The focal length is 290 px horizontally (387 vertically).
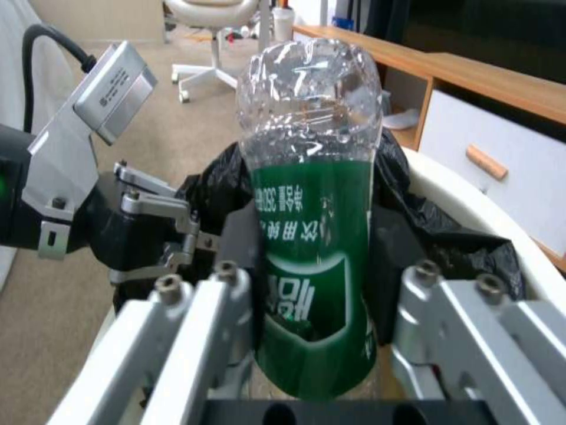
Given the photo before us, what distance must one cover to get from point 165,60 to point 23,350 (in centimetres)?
227.5

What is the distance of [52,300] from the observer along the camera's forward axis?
27.35 inches

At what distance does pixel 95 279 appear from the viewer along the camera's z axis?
29.55 inches

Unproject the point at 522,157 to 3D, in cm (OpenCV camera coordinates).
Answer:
(61.3, -11.2, 73.1)

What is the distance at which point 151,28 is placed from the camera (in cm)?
295.6

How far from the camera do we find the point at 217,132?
4.837ft

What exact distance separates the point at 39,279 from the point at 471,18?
1593 millimetres

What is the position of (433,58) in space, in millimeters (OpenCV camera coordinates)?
(575, -453, 1097)

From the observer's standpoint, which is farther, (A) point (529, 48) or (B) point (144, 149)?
(B) point (144, 149)

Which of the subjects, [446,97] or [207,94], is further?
[207,94]

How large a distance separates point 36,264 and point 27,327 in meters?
0.18

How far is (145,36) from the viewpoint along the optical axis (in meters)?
2.96

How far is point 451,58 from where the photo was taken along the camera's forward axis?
1119 mm

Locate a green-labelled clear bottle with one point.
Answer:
(309, 236)

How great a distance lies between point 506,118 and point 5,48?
1.55 metres

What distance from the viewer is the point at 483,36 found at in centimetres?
109.0

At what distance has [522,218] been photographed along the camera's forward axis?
28.98 inches

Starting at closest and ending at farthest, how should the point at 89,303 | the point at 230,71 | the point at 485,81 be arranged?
the point at 89,303 < the point at 485,81 < the point at 230,71
